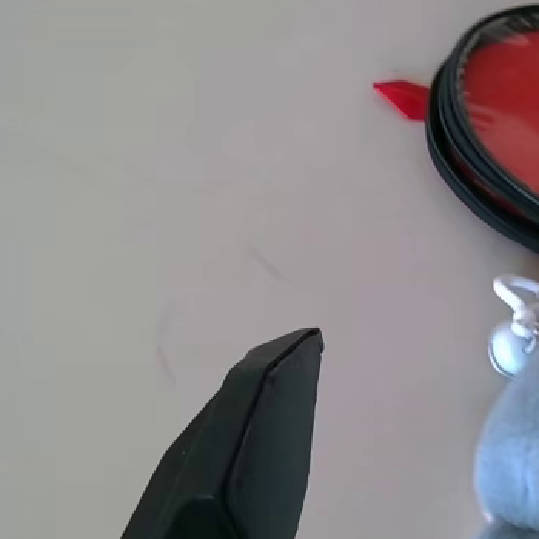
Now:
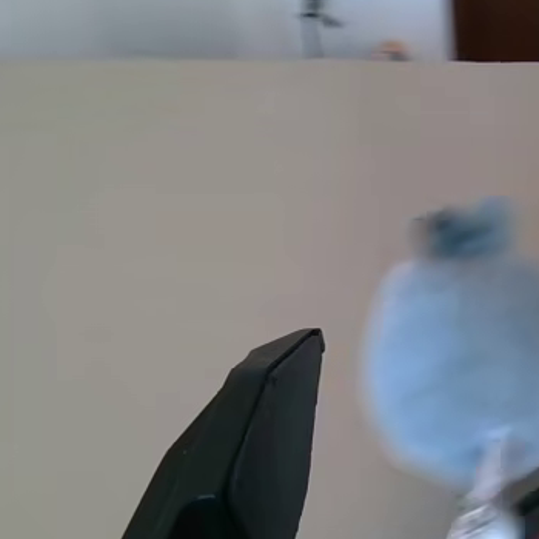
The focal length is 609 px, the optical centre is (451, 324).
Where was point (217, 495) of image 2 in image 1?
on the gripper
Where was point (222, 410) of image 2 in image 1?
on the gripper
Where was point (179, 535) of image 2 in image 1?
on the gripper
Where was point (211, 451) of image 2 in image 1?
on the gripper
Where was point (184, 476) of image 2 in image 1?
on the gripper
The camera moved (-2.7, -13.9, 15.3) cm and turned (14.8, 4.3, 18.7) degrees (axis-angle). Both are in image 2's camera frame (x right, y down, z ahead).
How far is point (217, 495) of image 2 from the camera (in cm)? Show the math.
In image 1: it moves with the camera, so can't triangulate
Estimated depth ≈ 7.5 cm
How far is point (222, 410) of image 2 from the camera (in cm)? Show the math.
In image 1: it moves with the camera, so can't triangulate
Estimated depth ≈ 8.8 cm
